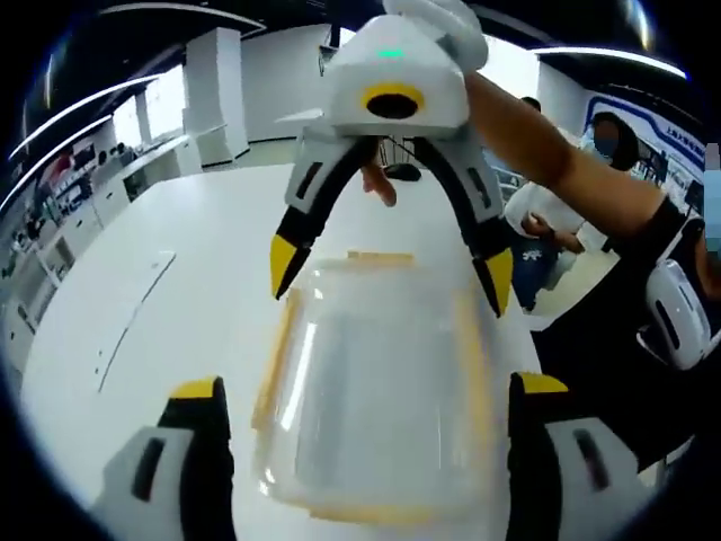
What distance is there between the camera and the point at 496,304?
0.476 ft

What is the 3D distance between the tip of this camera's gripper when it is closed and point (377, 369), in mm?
107

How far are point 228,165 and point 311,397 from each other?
13.547 feet

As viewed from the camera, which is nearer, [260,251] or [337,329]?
[337,329]

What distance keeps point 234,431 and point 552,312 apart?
1.696 meters

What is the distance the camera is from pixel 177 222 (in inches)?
16.75

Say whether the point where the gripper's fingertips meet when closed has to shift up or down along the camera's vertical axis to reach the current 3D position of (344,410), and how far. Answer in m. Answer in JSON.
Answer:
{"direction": "down", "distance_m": 0.077}

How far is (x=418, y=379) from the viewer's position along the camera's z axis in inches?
8.31

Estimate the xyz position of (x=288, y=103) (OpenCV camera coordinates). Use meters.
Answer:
(-1.500, -3.208, 3.615)

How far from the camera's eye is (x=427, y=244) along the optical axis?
1.213 ft

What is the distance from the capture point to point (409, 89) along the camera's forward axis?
0.277 ft

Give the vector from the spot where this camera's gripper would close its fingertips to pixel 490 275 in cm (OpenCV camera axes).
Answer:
(8.3, -4.6, 1.5)

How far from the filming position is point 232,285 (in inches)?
11.55

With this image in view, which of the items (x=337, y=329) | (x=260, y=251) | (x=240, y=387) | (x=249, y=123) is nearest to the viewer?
(x=240, y=387)

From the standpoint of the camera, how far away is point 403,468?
0.146 metres

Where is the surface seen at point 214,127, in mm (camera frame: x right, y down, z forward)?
(-2258, -2096, 2538)

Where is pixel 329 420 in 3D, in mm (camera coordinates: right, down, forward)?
(-33, 135, 179)

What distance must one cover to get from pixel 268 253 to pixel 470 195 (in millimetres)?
303

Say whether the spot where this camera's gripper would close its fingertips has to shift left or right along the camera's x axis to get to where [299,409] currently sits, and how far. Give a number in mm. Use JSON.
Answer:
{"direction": "left", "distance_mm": 59}

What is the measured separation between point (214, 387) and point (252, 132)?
533.1cm

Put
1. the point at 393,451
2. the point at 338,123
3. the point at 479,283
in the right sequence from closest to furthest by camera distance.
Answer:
the point at 338,123 → the point at 393,451 → the point at 479,283

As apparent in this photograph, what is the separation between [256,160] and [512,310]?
3899 millimetres

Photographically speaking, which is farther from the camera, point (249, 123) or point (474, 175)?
point (249, 123)

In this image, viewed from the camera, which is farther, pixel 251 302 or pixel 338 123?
pixel 251 302

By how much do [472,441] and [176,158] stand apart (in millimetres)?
3063

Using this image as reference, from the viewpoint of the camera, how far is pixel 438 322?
26.1 cm

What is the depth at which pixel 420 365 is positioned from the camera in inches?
8.72
